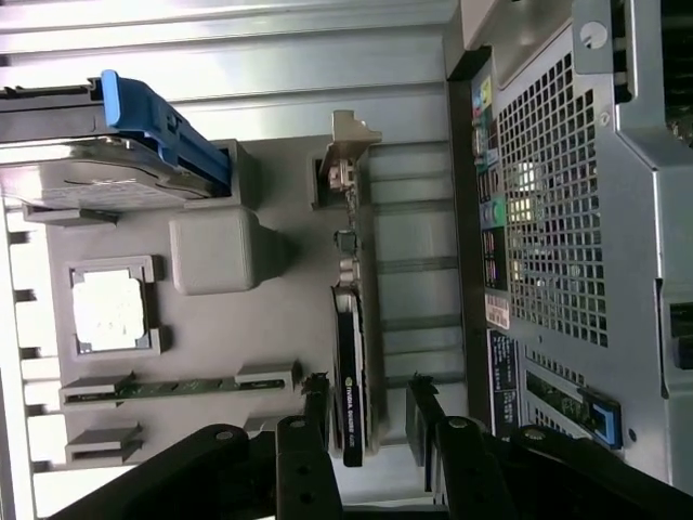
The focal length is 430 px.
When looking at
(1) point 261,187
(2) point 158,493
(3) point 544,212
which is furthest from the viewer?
(1) point 261,187

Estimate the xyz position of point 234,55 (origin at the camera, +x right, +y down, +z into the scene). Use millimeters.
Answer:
(-74, -140, 283)

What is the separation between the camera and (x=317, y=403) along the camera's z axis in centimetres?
12.4

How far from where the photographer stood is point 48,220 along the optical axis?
0.817 ft

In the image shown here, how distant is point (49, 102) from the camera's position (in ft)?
0.437

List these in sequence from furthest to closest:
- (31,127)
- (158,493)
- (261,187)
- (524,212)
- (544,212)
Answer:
(261,187) > (524,212) > (544,212) > (31,127) > (158,493)

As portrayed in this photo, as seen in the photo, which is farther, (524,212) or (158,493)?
(524,212)

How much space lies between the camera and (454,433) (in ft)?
0.324

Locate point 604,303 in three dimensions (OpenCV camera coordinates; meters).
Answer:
(0.094, 0.014, 0.154)

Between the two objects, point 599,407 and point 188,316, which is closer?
point 599,407

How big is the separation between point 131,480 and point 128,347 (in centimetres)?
21.3

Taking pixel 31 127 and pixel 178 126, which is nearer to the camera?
pixel 31 127

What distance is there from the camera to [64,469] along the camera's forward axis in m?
0.295

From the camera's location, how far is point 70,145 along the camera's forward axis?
0.136 meters

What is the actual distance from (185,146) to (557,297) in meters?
0.170

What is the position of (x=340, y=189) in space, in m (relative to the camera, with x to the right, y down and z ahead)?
(-0.002, -0.038, 0.211)

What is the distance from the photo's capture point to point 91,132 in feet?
0.439

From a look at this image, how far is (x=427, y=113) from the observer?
28.4 cm

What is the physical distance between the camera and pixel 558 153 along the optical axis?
0.577 ft

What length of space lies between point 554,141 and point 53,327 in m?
0.324

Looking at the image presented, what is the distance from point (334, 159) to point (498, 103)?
10.2 centimetres

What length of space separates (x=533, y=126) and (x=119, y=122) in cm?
16.8

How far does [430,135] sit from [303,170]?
8.8 cm
